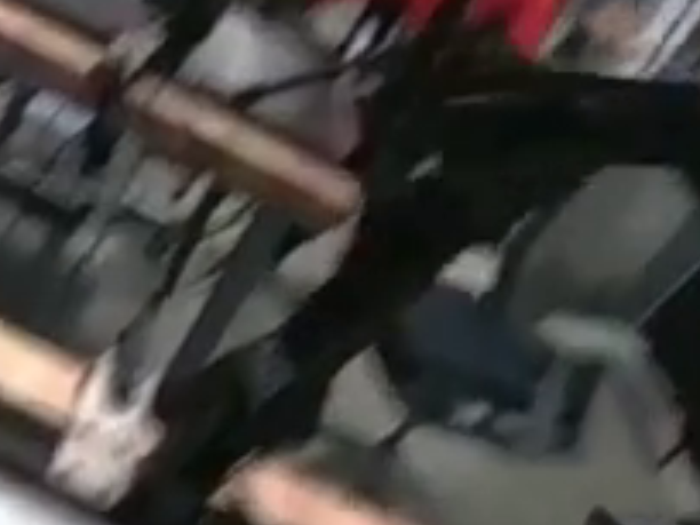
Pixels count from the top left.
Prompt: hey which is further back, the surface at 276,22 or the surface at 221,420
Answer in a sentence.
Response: The more distant is the surface at 276,22.

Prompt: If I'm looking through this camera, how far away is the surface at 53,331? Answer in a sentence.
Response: It's roughly 2.34 metres from the lens.

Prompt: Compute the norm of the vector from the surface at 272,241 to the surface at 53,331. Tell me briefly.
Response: Straight line: 0.80 metres.

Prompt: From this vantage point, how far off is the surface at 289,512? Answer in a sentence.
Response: The camera is 0.86 metres from the surface at 289,512.

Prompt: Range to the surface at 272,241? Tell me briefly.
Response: Estimated at 1.75 metres.

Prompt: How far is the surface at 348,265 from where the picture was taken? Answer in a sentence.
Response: Its depth is about 0.69 metres.

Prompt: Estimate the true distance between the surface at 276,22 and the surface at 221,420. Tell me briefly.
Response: Roughly 2.01 metres in a straight line.

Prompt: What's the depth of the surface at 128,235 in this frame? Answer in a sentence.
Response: The depth is 2.85 metres.

